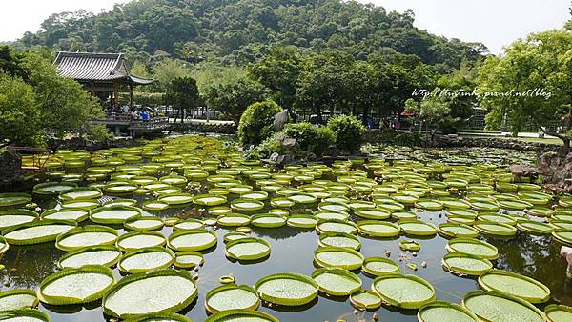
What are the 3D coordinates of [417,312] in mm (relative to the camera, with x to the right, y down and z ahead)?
(2054, 2383, 5957)

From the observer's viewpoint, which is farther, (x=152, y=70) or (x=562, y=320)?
(x=152, y=70)

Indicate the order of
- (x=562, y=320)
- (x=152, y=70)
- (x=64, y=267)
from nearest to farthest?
(x=562, y=320) → (x=64, y=267) → (x=152, y=70)

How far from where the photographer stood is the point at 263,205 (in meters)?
11.3

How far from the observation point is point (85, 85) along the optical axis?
93.4ft

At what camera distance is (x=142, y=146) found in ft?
79.4

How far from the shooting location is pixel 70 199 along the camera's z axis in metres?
10.8

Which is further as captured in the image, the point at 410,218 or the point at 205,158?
the point at 205,158

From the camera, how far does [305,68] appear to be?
36.4 m

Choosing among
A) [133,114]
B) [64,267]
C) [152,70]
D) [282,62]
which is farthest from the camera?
[152,70]

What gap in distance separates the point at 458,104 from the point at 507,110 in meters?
16.9

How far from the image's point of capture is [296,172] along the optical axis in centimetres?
1625

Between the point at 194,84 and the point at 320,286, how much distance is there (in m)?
33.1

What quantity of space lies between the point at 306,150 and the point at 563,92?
496 inches

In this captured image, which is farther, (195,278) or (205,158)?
(205,158)

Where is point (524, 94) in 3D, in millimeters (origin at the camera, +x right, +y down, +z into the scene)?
(11505, -3192, 18312)

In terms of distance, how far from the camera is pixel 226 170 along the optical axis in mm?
16484

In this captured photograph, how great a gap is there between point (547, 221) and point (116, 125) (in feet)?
84.8

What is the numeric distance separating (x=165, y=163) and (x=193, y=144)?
7.05 metres

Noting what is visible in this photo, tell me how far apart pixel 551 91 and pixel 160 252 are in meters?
19.2

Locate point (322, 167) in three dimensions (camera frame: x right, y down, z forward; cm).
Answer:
(172, 29, 1783)

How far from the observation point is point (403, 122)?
132 feet

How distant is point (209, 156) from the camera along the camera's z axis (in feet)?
67.5
